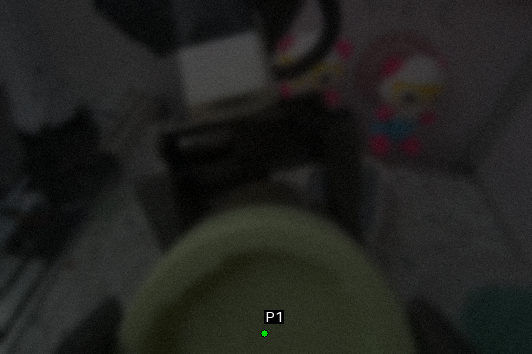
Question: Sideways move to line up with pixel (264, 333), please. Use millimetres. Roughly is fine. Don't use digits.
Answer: left one millimetre

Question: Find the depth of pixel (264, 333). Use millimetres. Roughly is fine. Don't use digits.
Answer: eighty millimetres

